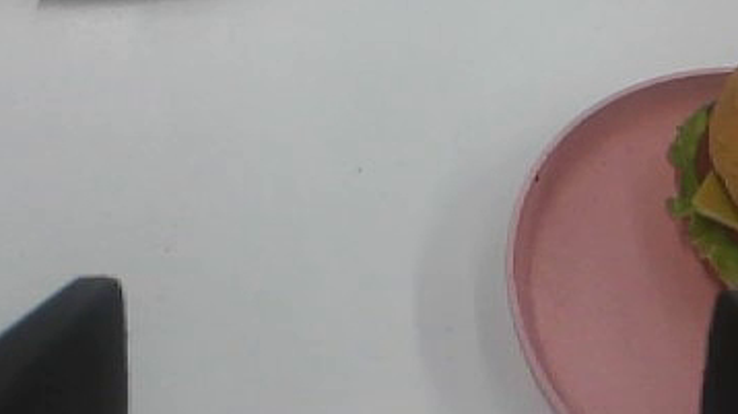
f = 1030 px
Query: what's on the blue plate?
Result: the plate is pink, with a burger on it
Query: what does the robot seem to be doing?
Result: not clear, maybe reaching near a plated burger
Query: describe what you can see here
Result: a pink plate holding what looks like a burger with lettuce and cheese sits on a white surface, partly cut off at the right edge. dark gripper fingers show at the bottom left and right corners. there's also a bit of something dark at the top left edge.
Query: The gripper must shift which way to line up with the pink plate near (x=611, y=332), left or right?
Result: Right.
